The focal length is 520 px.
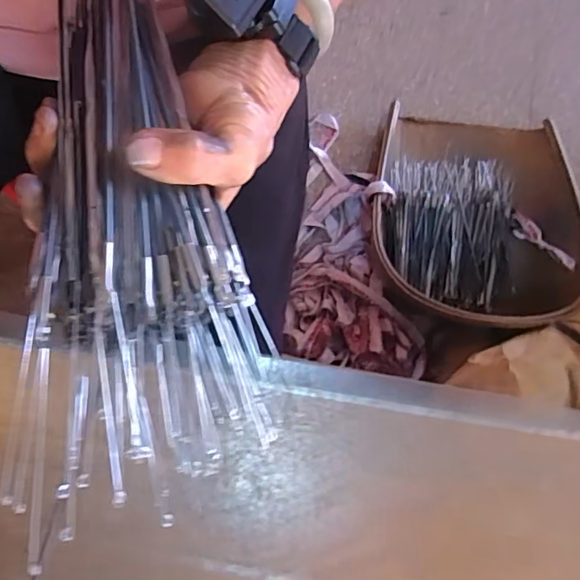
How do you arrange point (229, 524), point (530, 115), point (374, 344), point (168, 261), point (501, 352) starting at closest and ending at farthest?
point (168, 261) → point (229, 524) → point (501, 352) → point (374, 344) → point (530, 115)

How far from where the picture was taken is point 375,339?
0.855 meters

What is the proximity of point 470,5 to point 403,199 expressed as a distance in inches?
16.84

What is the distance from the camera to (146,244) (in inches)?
8.48

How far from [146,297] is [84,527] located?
0.123 metres

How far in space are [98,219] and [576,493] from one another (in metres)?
0.267

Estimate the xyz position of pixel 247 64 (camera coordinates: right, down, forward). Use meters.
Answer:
(-0.025, -0.127, 0.275)

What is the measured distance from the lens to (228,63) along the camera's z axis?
27.5 cm

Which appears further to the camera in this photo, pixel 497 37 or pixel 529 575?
pixel 497 37

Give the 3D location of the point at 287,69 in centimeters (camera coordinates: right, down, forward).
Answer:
(-0.2, -12.9, 28.9)

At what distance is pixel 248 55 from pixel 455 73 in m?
0.802

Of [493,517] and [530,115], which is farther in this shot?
[530,115]

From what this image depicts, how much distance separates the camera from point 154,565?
263 millimetres

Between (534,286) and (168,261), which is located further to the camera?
(534,286)

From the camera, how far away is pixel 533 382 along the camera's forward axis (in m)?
0.712

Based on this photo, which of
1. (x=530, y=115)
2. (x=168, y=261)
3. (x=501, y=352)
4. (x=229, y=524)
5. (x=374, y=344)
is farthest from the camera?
(x=530, y=115)

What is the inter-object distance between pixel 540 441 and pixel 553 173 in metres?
0.748

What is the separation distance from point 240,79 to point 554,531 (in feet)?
0.920

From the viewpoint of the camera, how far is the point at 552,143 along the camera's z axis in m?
0.920

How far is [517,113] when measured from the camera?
95.7cm

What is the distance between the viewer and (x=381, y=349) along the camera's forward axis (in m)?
0.851

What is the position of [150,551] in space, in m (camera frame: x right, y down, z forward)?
(-0.071, 0.127, 0.262)

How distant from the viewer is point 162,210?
220mm
